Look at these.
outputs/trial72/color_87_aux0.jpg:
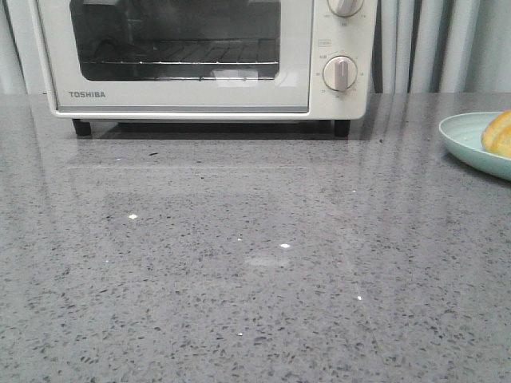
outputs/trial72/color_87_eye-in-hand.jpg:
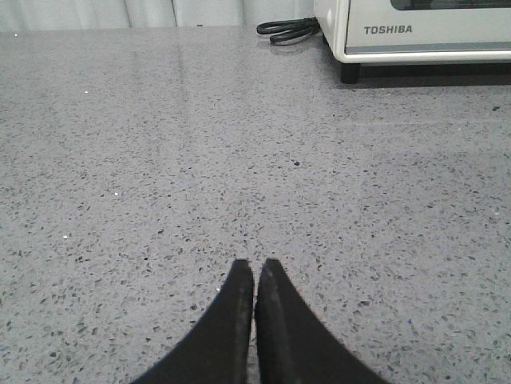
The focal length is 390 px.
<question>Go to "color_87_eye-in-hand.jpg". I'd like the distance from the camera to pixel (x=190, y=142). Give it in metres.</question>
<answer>0.295 m.</answer>
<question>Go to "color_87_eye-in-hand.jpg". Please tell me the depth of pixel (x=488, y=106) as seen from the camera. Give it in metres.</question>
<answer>0.325 m.</answer>
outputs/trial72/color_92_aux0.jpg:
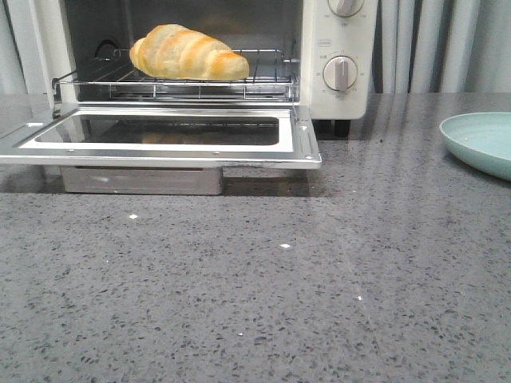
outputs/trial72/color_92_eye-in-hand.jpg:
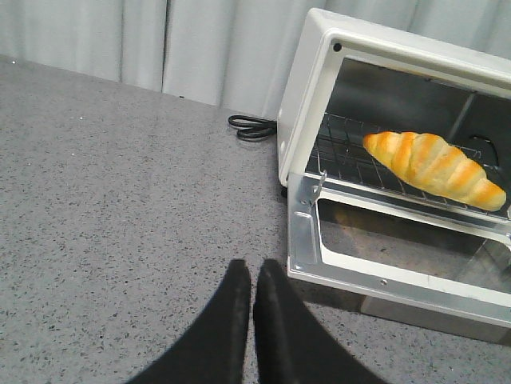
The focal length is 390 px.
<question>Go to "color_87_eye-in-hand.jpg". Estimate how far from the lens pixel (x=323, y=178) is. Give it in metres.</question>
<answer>0.249 m.</answer>
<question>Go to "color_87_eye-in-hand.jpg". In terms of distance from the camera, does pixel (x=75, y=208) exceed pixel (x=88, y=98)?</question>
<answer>No.</answer>
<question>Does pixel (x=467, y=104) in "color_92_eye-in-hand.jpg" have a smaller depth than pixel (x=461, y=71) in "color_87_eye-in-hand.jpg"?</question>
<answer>No.</answer>
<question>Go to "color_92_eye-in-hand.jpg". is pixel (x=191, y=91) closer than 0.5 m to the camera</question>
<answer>No.</answer>
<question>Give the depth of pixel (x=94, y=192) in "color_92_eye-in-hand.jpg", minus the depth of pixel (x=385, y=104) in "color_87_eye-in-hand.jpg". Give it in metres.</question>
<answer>0.068 m.</answer>
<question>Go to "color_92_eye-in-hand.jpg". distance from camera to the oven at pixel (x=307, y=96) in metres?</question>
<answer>0.410 m.</answer>
